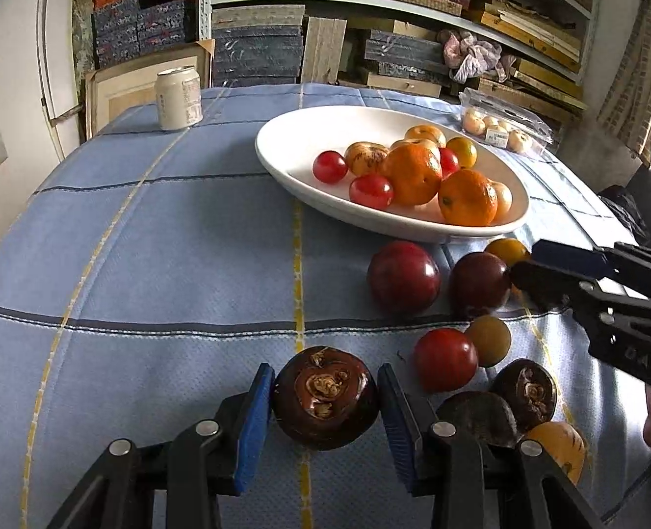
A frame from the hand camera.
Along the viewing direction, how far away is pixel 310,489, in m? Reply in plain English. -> I'd estimate 0.099 m.
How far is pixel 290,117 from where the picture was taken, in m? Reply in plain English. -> Somewhere near 0.295 m.
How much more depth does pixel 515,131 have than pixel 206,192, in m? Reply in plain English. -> 0.189 m, approximately.
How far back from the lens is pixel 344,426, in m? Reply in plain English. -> Estimated at 0.096 m.
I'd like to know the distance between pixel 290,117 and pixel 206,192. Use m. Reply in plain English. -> Approximately 0.126 m.
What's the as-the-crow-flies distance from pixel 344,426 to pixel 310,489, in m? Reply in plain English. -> Looks like 0.037 m.
